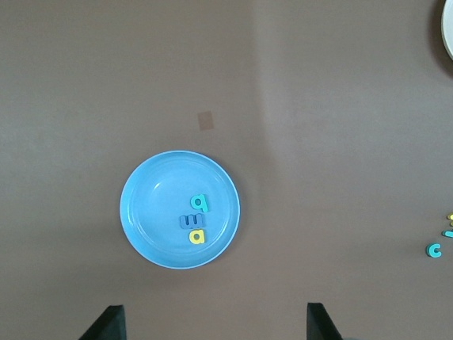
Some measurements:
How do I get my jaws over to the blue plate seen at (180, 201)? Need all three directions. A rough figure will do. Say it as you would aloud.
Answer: Left nine centimetres, up two centimetres, forward thirty-six centimetres.
